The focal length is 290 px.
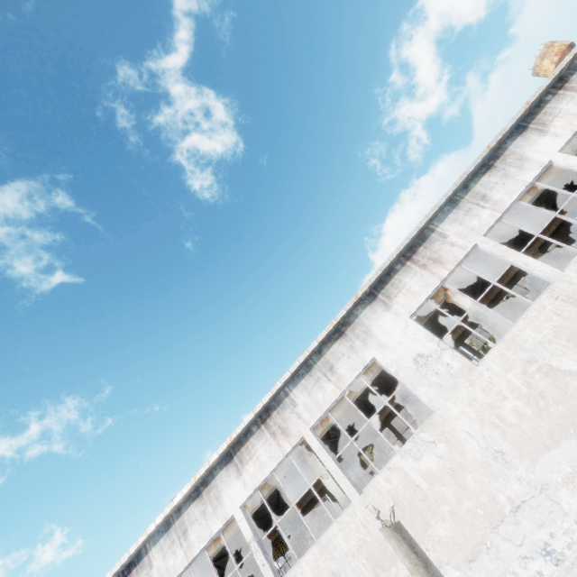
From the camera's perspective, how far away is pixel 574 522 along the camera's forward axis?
23.9ft

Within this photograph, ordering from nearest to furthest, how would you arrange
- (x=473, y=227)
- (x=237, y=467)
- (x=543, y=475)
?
(x=543, y=475) → (x=473, y=227) → (x=237, y=467)

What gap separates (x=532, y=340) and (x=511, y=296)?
2471 centimetres

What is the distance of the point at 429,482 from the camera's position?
29.1 feet

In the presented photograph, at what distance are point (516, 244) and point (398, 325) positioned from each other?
71.2ft

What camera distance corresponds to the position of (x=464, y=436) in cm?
888

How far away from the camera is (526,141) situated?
11359 millimetres

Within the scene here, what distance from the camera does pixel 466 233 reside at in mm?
11102

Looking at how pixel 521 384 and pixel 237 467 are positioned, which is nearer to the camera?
pixel 521 384

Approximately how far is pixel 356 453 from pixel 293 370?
19528 mm

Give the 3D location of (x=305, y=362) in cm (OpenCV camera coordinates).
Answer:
(70, 310, 1203)

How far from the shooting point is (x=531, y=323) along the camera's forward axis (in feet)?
30.1

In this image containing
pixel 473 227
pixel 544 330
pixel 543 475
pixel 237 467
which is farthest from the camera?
pixel 237 467

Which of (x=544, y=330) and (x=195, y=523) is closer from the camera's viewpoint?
(x=544, y=330)

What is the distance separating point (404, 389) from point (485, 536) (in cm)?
1642

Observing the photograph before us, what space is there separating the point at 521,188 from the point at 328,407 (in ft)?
36.0

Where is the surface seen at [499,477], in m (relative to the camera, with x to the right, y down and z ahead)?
(5.99, 5.38, 8.21)

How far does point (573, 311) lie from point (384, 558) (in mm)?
9432

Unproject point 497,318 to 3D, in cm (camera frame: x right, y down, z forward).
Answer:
(874, 127, 1209)

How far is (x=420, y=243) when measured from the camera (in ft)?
38.6

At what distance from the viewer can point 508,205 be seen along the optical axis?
10773 millimetres

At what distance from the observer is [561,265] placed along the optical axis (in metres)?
22.0

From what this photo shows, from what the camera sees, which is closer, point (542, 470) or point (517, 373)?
point (542, 470)
